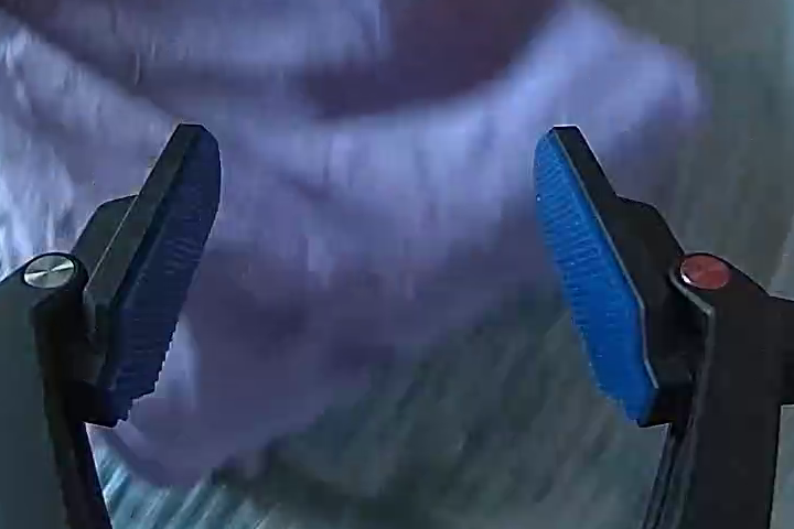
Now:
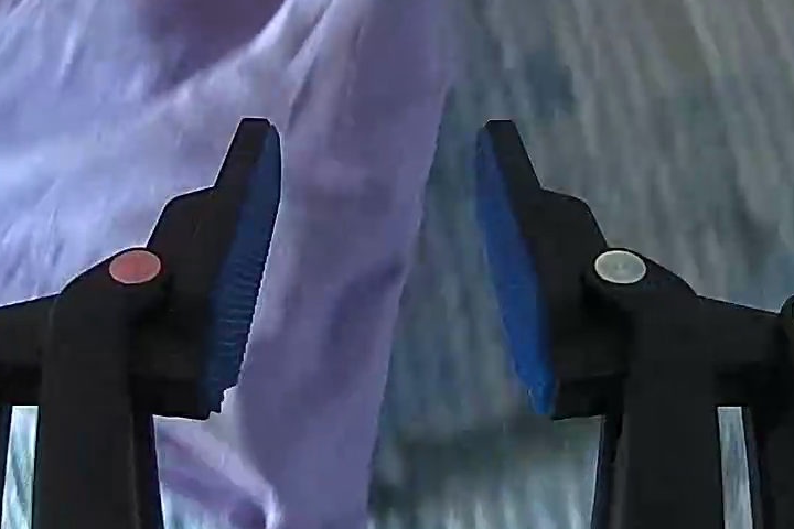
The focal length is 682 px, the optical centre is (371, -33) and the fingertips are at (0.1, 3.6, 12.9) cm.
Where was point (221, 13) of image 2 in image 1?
[414, 63]
